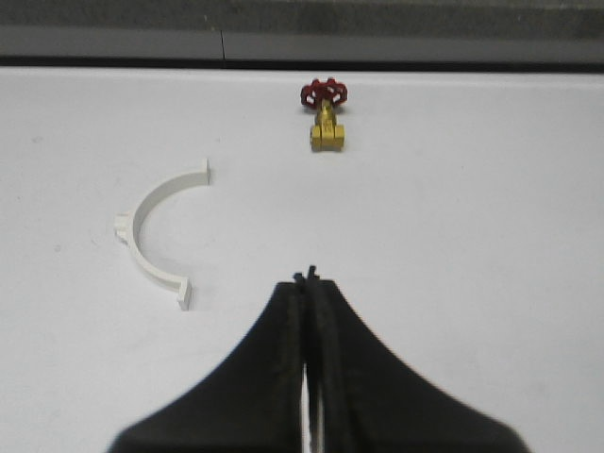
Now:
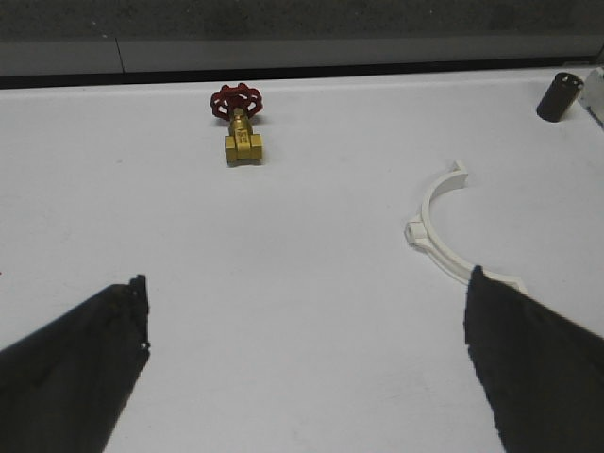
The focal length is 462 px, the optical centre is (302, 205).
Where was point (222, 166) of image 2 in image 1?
[306, 151]
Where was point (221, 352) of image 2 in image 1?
hidden
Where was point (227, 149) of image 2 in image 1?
[313, 137]
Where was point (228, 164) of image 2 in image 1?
[312, 150]
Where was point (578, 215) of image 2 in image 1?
out of view
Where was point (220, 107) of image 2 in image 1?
[308, 97]
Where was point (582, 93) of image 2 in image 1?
out of view
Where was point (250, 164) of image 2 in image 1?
[332, 151]
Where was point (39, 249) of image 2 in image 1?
[154, 212]
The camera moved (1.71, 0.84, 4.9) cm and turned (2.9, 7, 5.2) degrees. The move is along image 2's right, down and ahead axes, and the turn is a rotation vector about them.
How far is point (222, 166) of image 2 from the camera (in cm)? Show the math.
In image 1: (306, 151)
Lens distortion: small
With the camera's turn undone = (306, 151) rotated by (-2.9, -7, -5.2) degrees = (246, 177)
Parallax in x = 246 - 222 = 24 px
Pixels from centre = 246 - 302 = -56 px
Depth = (focal length * move right - pixels from centre * move ahead) / parallax = (462 * 1.71 - (-56) * 4.9) / 24 = (790.02 - (-274.4)) / 24 = 1064.42 / 24 = 44.4 cm
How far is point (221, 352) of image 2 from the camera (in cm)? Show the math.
In image 1: hidden, so can't triangulate
Estimated depth ≈ 32.9 cm
